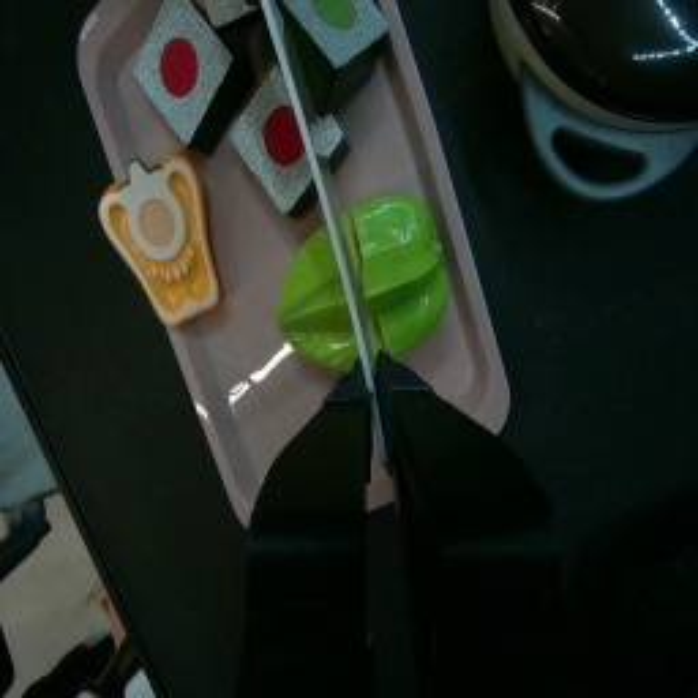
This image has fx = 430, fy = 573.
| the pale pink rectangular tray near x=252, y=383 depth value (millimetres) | 257 |
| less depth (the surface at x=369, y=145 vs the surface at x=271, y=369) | surface at x=369, y=145 |
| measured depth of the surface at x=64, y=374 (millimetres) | 297 |
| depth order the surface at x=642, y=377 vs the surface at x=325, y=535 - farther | surface at x=642, y=377 |
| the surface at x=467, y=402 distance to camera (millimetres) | 218 |
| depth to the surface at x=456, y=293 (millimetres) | 212 |
